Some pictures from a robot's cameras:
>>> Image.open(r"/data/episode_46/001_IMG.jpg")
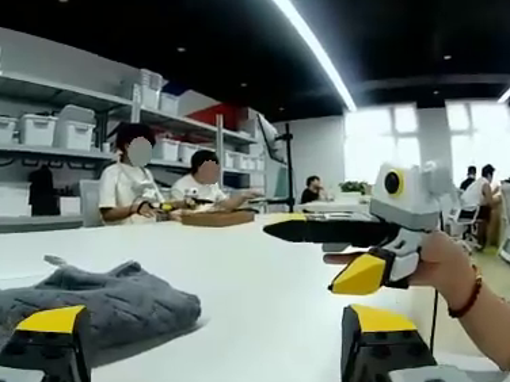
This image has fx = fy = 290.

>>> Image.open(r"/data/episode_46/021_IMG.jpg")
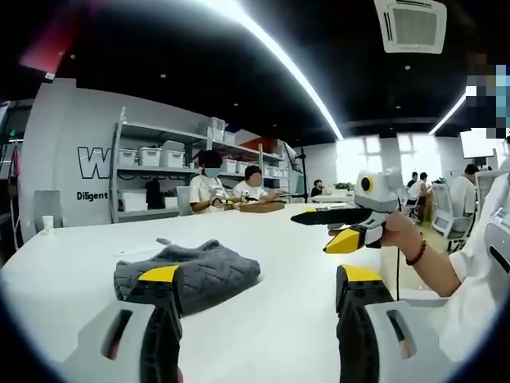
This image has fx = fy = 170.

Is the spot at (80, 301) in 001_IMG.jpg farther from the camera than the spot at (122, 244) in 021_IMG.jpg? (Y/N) N.
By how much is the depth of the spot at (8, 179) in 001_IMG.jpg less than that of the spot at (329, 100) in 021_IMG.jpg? 1.31 metres.
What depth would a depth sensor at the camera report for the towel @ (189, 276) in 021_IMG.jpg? 0.22 metres.
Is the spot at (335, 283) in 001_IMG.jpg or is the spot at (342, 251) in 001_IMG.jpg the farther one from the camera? The spot at (342, 251) in 001_IMG.jpg.
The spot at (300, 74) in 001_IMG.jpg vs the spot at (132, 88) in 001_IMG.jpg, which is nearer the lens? The spot at (132, 88) in 001_IMG.jpg.
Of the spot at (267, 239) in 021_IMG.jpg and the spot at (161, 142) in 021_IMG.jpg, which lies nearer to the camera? The spot at (267, 239) in 021_IMG.jpg.
